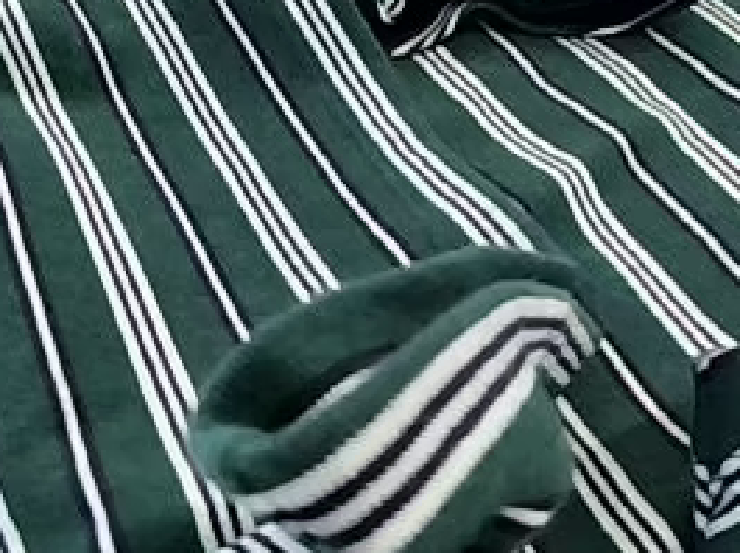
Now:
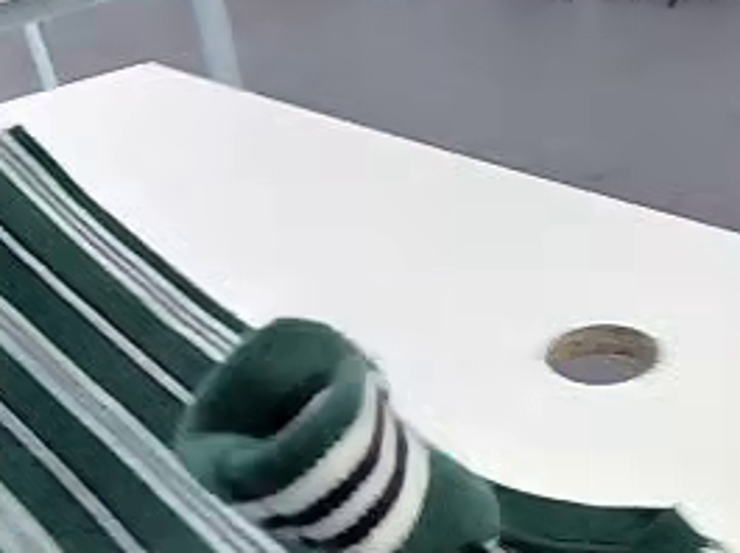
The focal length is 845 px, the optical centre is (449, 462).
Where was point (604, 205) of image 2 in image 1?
out of view
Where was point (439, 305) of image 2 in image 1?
out of view
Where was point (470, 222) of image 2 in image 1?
out of view
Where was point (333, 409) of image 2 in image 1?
on the gripper
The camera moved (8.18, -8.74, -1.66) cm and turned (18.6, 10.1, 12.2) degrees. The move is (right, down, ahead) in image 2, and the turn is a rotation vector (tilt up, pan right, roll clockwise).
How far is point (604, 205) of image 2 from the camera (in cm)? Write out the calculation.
Match in image 1: out of view, so can't triangulate
Depth ≈ 48.8 cm
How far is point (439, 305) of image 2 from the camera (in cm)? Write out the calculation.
Match in image 1: out of view, so can't triangulate
Depth ≈ 42.9 cm
